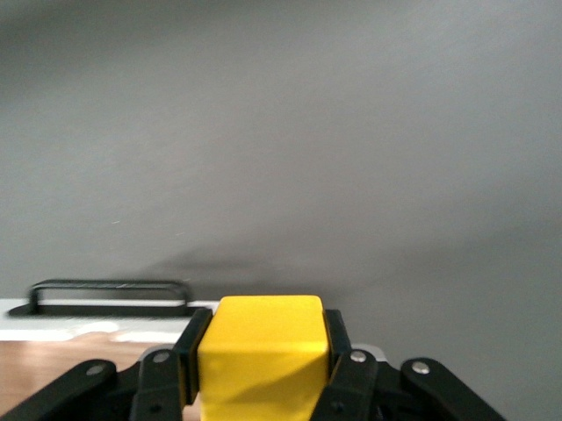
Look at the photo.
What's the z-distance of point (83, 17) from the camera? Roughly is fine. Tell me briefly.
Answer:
From where the picture was taken, point (83, 17) is about 45 cm away.
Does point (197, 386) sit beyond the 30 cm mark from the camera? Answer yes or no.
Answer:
no
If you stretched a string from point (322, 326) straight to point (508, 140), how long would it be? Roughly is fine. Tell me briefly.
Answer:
A string stretched from point (322, 326) to point (508, 140) would measure 45 cm.
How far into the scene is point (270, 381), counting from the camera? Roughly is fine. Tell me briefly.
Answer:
Measured from the camera, point (270, 381) is 12 cm away.
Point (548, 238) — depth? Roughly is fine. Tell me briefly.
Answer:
In camera coordinates, point (548, 238) has a depth of 47 cm.
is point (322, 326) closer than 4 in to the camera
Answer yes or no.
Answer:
no
